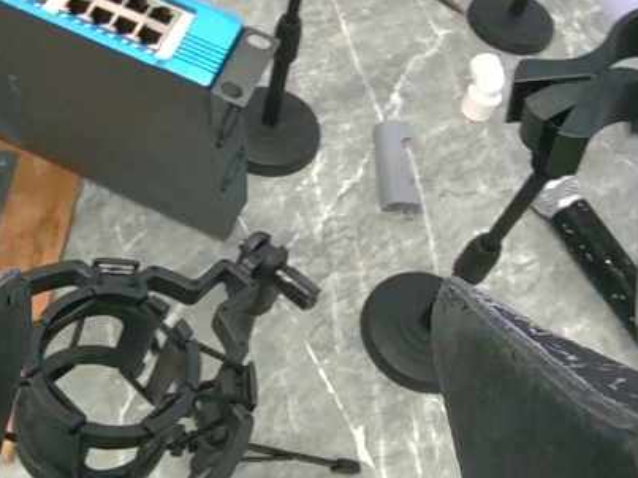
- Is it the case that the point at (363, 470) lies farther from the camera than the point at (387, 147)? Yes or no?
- No
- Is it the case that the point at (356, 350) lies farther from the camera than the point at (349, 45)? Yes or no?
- No
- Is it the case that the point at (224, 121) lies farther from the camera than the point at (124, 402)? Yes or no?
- No
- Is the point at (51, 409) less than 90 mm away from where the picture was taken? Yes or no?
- No
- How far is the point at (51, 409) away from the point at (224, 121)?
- 240 mm
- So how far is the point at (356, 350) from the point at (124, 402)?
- 198 mm
